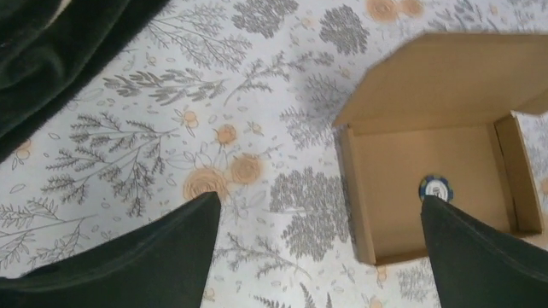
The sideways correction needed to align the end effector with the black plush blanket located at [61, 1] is 210 millimeters left.
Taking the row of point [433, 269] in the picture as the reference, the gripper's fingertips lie above it.
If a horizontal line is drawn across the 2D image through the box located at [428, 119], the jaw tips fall below it.
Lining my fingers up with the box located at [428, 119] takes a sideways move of 107 millimeters right.
